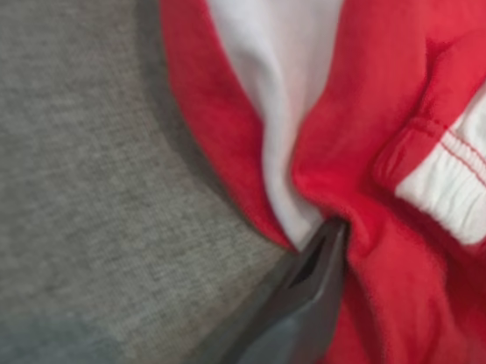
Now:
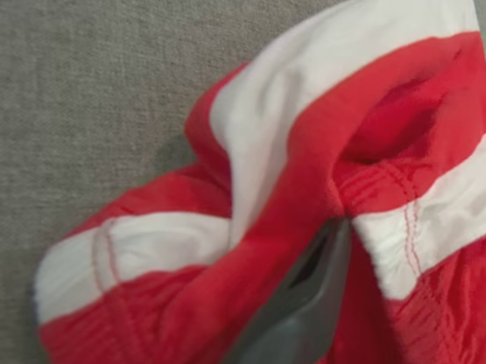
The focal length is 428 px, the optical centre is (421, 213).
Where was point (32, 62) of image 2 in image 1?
out of view
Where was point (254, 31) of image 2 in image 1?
out of view
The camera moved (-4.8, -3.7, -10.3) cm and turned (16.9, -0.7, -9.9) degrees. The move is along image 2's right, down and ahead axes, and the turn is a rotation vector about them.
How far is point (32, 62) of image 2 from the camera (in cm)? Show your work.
Same point in image 1: out of view, so can't triangulate
Depth by eye ≈ 10.1 cm
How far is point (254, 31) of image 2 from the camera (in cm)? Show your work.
Same point in image 1: out of view, so can't triangulate
Depth by eye ≈ 15.4 cm
